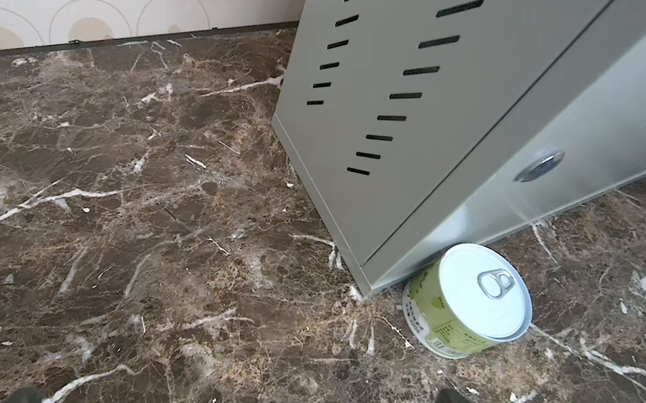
Camera distance of the green tin seen at (466, 301)? Report lengths in inches. 13.4 in.
So how far away from us is pixel (26, 357) in this picture? Report lengths in inches. 10.2 in.
please estimate depth for pixel (440, 368)
Report lengths in inches. 14.6 in.
